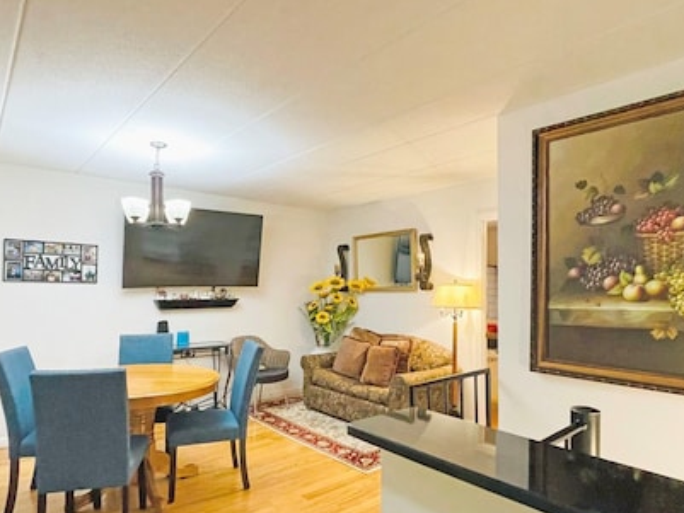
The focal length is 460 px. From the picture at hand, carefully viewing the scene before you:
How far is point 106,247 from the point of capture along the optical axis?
4.37 metres

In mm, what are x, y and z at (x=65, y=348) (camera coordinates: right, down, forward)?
(-2490, 843, 4079)

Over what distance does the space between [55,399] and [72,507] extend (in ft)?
3.06

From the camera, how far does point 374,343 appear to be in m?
4.78

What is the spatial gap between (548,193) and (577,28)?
0.87 m

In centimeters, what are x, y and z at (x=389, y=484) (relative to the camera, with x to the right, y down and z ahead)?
(11, 54, 104)

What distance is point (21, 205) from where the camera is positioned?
3.94 meters

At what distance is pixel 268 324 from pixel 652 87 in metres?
4.31

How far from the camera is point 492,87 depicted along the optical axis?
7.73ft

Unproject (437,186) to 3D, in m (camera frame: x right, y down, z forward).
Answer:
(0.93, -0.66, 4.55)

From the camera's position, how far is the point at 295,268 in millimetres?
5731

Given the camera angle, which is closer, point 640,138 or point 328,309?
point 640,138

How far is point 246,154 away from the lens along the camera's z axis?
3498mm

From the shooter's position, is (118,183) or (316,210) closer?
(118,183)

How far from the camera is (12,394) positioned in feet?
8.13

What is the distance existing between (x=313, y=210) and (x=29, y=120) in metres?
3.44

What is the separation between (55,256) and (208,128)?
2.20m

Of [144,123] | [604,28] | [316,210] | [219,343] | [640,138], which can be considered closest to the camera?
[604,28]

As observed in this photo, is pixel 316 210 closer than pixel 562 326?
No

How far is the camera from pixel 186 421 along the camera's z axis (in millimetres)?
2960

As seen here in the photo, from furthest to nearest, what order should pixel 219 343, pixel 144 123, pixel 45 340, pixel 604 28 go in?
pixel 219 343
pixel 45 340
pixel 144 123
pixel 604 28

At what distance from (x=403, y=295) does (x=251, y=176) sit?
2021mm

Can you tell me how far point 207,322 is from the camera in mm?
5000
